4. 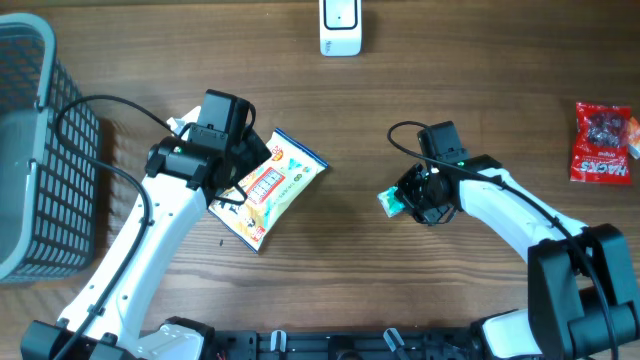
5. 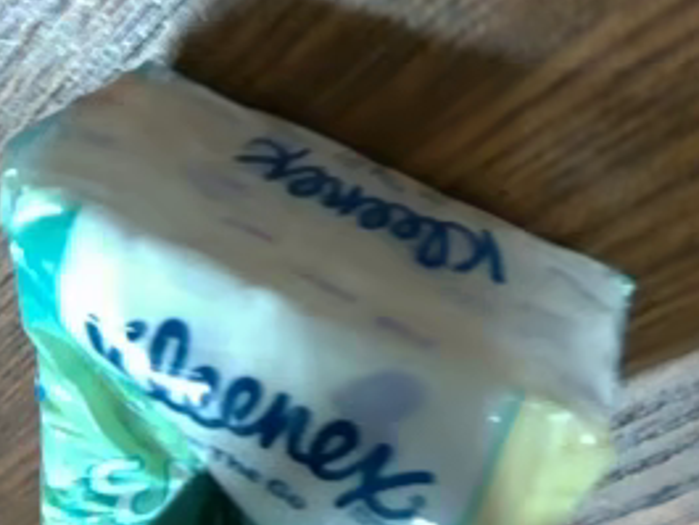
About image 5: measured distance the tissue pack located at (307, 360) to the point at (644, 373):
1.6 inches
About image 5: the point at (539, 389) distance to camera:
2.6 inches
